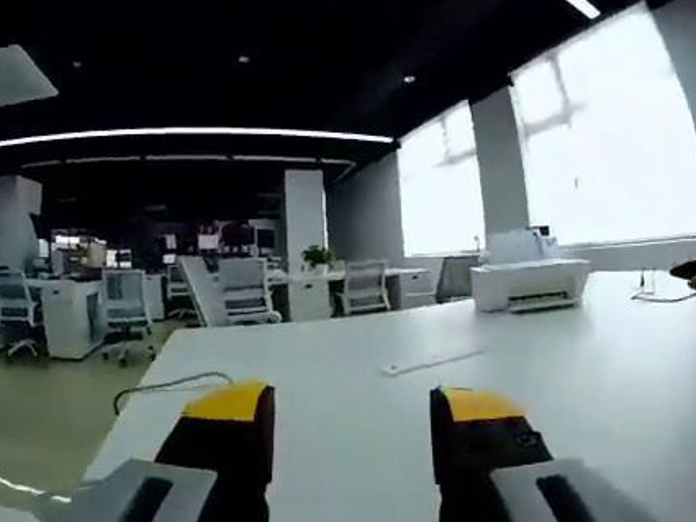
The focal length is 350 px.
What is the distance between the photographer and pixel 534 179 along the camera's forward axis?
2.852 m

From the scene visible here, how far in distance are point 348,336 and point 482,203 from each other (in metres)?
3.076

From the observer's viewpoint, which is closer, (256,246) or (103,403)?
(103,403)

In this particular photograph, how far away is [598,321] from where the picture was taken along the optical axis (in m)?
0.737

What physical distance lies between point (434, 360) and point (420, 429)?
290mm

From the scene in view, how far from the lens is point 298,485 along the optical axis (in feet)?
0.921

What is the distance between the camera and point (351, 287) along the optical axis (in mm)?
3510

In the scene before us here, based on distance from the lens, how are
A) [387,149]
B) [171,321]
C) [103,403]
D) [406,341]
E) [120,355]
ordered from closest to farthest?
1. [406,341]
2. [103,403]
3. [120,355]
4. [171,321]
5. [387,149]

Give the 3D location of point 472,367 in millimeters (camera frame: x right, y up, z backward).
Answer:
(233, -204, -599)

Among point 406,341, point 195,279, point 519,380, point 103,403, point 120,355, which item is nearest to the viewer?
point 519,380

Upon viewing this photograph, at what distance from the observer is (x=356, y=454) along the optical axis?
339 mm

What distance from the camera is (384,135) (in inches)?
191.07

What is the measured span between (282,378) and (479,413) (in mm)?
569

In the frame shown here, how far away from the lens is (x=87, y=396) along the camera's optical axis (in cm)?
184.8

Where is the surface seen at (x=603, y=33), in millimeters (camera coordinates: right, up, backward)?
(2133, 1802, -1755)

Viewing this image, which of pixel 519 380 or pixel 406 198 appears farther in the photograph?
pixel 406 198

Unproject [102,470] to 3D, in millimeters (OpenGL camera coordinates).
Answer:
(-255, -230, -241)

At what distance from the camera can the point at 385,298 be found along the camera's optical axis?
362.7cm

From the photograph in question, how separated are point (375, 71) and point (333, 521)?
3.749 m

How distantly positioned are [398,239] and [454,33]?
3.310 meters

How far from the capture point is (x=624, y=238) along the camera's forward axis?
201.4cm

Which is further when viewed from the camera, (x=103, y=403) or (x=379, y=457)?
(x=103, y=403)

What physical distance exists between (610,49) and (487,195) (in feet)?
6.682
